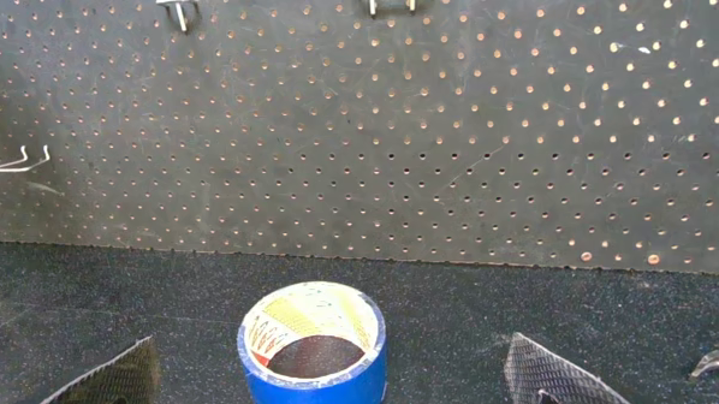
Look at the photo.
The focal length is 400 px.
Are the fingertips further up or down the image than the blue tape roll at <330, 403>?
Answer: up
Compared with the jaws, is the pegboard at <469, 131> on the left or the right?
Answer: right
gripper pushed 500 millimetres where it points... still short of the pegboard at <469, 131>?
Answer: no
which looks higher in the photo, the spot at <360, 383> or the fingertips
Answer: the fingertips
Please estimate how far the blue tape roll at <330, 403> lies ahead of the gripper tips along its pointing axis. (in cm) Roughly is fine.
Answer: 7
